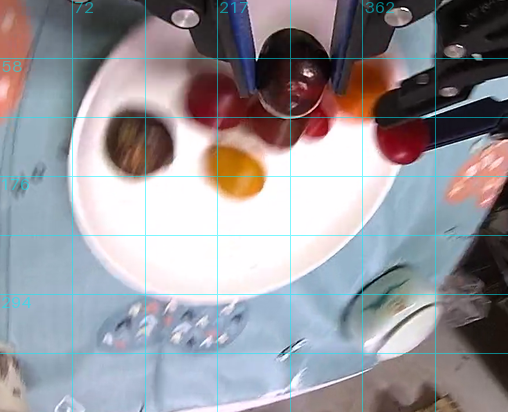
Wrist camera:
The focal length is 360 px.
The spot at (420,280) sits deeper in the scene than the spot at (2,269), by 19.7 centimeters.
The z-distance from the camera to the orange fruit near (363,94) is 22.1 centimeters.
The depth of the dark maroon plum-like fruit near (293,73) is 10.5 centimeters.
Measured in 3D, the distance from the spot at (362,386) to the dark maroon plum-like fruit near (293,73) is 127.5 centimeters.
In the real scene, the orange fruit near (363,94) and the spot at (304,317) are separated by 29.8 centimeters, point to point.
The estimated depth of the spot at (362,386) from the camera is 111.4 centimeters.
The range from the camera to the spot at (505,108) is 13.5 centimeters.
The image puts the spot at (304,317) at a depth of 42.8 centimeters.
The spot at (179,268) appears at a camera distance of 28.2 centimeters.
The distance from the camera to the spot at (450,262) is 50.8 centimeters.
